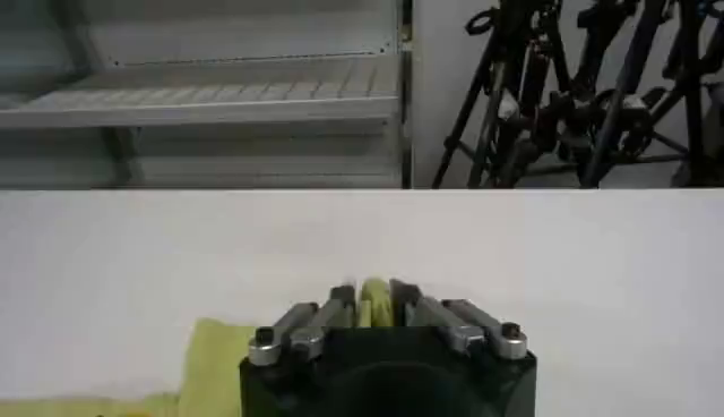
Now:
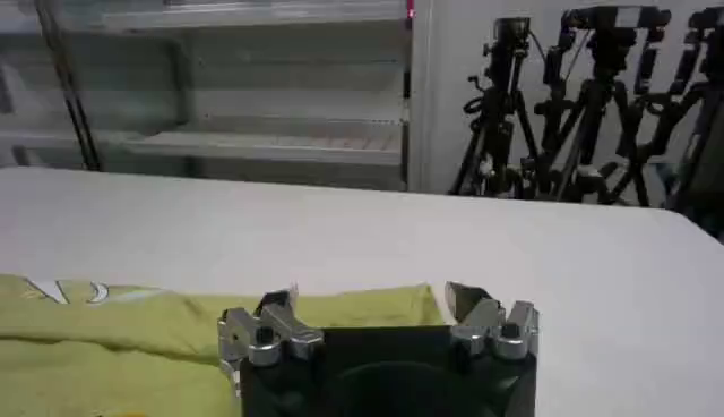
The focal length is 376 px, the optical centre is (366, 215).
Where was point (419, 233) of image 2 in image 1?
[534, 309]
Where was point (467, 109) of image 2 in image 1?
[470, 29]
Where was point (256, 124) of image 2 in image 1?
[187, 71]
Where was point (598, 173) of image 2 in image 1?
[642, 104]
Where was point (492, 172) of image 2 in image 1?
[520, 116]
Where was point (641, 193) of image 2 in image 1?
[695, 125]
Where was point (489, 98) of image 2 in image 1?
[507, 9]
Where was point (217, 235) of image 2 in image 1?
[67, 369]
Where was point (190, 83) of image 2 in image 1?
[84, 18]
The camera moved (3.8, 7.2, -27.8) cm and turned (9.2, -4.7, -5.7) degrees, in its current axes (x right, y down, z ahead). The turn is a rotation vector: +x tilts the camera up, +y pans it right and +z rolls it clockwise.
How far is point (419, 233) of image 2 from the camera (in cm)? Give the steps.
Match in image 1: (534, 309)
Lens distortion: small
With the camera's turn undone = (534, 309) rotated by (-9.2, 4.7, 5.7) degrees = (570, 402)
Shift in y = 402 - 233 = 169 px
Pixels from centre = 402 - 215 = 187 px
Depth = (focal length * move down - pixels from centre * move ahead) / shift = (376 * 7.2 - 187 * (-27.8)) / 169 = (2707.2 - (-5198.6)) / 169 = 7905.8 / 169 = 46.8 cm
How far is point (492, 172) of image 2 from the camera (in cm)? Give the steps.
Match in image 1: (520, 116)
Lens distortion: small
With the camera's turn undone = (520, 116) rotated by (-9.2, 4.7, 5.7) degrees = (559, 193)
Shift in x = 559 - 492 = 67 px
Pixels from centre = 559 - 366 = 193 px
Depth = (focal length * move right - pixels from centre * move ahead) / shift = (376 * 3.8 - 193 * (-27.8)) / 67 = (1428.8 - (-5365.4)) / 67 = 6794.2 / 67 = 101.4 cm
